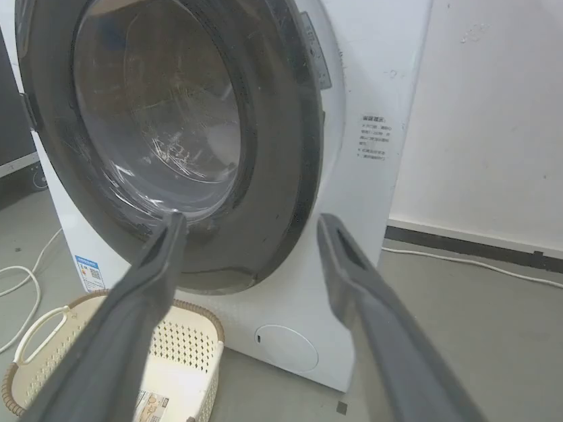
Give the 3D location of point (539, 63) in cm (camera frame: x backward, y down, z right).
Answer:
(-72.0, -30.7, 53.4)

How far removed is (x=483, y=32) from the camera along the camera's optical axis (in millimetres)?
724

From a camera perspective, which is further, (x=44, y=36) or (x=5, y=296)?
(x=5, y=296)

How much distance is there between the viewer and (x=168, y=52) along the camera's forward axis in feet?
1.432

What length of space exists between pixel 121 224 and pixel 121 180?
7.3 centimetres

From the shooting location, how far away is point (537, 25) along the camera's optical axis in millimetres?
691

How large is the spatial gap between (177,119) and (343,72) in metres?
0.267

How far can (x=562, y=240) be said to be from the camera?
34.15 inches

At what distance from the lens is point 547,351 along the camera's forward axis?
27.97 inches

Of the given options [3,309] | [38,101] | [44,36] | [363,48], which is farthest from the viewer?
[3,309]

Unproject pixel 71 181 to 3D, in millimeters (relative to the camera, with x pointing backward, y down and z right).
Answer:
(-519, -50, -357)

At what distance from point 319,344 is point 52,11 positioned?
0.620 meters

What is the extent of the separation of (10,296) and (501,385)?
1.101 m

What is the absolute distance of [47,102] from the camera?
18.27 inches

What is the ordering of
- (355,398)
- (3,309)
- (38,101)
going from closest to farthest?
(38,101) < (355,398) < (3,309)

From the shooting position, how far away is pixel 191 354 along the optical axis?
1.974ft

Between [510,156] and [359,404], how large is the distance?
651 mm

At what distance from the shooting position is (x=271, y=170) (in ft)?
1.194

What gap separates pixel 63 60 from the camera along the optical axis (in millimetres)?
435

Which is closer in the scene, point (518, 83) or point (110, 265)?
point (110, 265)

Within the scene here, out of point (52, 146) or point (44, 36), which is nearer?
point (44, 36)

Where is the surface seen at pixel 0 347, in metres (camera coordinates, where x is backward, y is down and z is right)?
(-0.632, 0.297, -0.604)

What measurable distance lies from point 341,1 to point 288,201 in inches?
7.93
